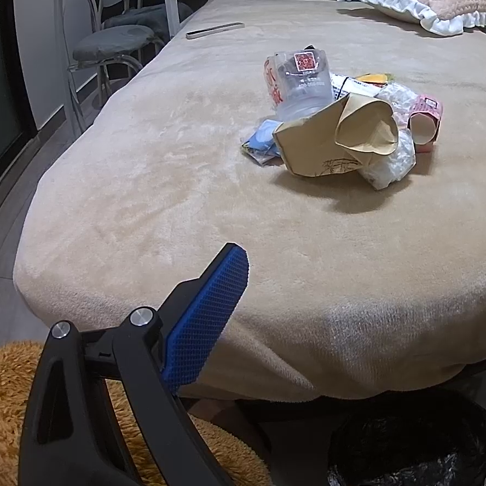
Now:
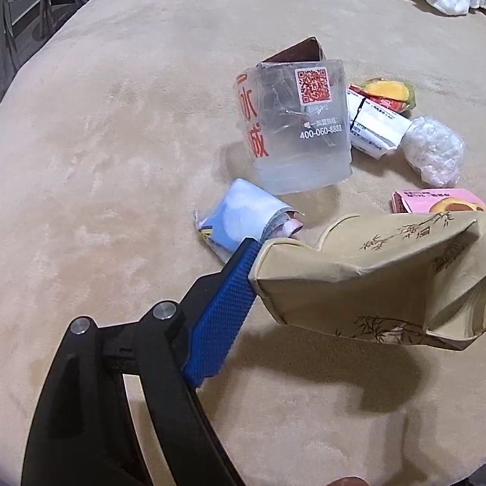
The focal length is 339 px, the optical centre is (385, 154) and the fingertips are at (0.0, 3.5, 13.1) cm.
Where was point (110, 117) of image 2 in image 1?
[187, 109]
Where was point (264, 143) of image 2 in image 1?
[280, 95]
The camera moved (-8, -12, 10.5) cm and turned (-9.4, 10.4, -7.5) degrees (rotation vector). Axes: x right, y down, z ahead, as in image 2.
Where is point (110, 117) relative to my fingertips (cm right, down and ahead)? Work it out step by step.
Same point in image 1: (187, 109)
Lens distortion: too large to triangulate
Depth ≈ 20.0 cm
Right of the camera ≈ -21.6 cm
Down from the camera ≈ -2.9 cm
From the fingertips = (right, down, depth) - fingertips = (-21.6, -2.9, 20.0) - (0.0, 3.5, 13.1) = (-21.6, -6.4, 6.9) cm
If I closed now, would that point be between the fingertips? no
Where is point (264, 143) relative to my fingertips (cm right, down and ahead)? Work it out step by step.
Same point in image 1: (280, 95)
Lens distortion: small
Corrected for the turn = (280, 95) rotated by (9.4, -10.4, 7.5) degrees = (214, 9)
Disparity in y = 9 - 143 = -134 px
Pixels from centre = 9 - 154 = -145 px
Depth = (focal length × move down - pixels from centre × move ahead) / disparity = (339 × (-12) - (-145) × 10.5) / (-134) = (-4068 - (-1522.5)) / (-134) = -2545.5 / (-134) = 19.0 cm
Right of the camera ≈ -7.1 cm
Down from the camera ≈ -0.6 cm
From the fingertips = (right, down, depth) - fingertips = (-7.1, -0.6, 19.0) - (0.0, 3.5, 13.1) = (-7.1, -4.1, 5.9) cm
If I closed now, would that point be between the fingertips? no
